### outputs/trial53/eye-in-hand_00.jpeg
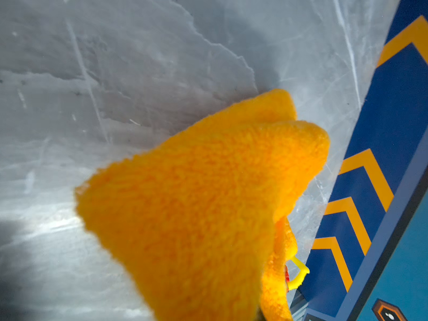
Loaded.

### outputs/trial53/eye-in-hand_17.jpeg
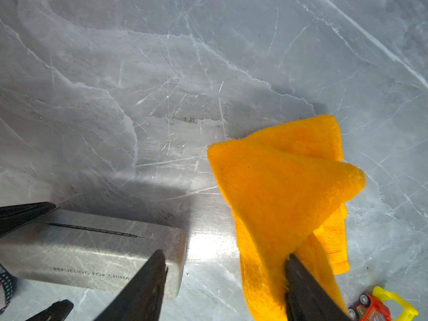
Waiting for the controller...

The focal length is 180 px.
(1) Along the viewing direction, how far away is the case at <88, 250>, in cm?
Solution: 15.5 cm
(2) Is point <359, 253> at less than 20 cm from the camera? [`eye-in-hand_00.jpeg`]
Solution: no
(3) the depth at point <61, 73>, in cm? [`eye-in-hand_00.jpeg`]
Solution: 8.4 cm
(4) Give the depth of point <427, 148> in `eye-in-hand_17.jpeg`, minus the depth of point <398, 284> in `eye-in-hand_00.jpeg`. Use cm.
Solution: -6.7 cm
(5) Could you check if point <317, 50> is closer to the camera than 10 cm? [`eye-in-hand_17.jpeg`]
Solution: no
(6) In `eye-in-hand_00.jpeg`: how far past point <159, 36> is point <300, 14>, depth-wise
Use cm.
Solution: 3.3 cm
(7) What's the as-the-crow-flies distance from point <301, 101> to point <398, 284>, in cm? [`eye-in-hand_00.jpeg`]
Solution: 31.5 cm
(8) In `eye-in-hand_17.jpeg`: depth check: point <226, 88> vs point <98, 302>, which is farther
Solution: point <98, 302>
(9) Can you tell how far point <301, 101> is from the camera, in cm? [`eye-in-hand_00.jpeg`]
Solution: 16.0 cm
